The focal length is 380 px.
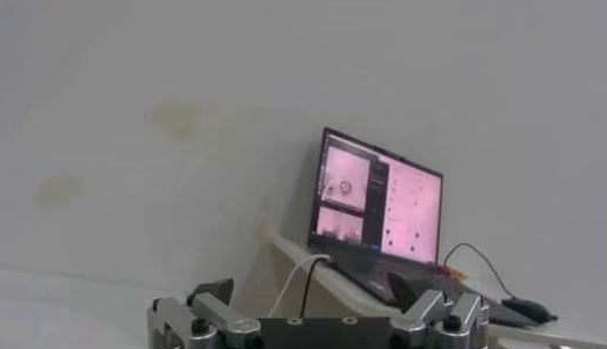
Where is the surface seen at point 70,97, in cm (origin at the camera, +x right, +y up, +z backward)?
(-39.2, 12.8, -63.6)

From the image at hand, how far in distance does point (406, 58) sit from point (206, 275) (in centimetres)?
67.2

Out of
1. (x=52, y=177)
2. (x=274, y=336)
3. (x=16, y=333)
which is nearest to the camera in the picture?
(x=274, y=336)

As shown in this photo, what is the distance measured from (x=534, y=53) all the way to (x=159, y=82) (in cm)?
100.5

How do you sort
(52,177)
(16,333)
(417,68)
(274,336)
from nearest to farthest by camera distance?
(274,336), (16,333), (52,177), (417,68)

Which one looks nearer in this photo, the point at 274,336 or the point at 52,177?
the point at 274,336

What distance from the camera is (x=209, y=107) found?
740 mm

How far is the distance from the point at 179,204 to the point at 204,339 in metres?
0.623

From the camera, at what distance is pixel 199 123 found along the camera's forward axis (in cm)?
73.3

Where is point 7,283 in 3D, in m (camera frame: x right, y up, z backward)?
(-0.444, -0.163, -0.549)

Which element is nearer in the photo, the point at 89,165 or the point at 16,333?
the point at 16,333

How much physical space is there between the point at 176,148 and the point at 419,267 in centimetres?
57.8

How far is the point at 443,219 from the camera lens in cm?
100.6

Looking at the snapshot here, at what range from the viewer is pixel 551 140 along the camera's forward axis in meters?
1.151

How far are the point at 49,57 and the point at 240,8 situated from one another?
1.133ft

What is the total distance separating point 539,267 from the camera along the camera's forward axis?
1.169m

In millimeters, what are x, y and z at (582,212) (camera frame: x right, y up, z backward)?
(899, -124, -1238)

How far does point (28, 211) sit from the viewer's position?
61.7 centimetres

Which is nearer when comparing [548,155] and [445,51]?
[445,51]

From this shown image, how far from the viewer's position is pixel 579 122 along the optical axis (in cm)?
119.7

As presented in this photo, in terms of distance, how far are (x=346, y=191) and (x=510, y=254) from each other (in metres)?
0.628

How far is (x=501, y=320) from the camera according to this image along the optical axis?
62.2cm

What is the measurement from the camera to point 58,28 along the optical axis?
0.621 metres
